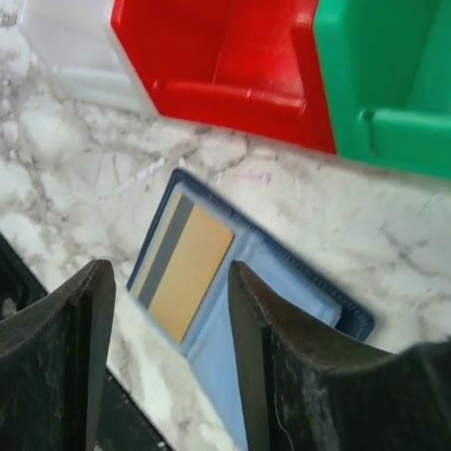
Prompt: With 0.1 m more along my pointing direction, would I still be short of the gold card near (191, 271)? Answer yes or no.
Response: No

